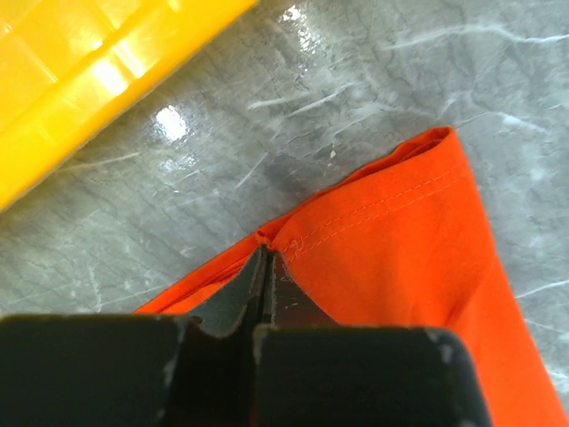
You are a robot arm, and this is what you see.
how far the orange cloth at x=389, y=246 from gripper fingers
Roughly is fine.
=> 6 cm
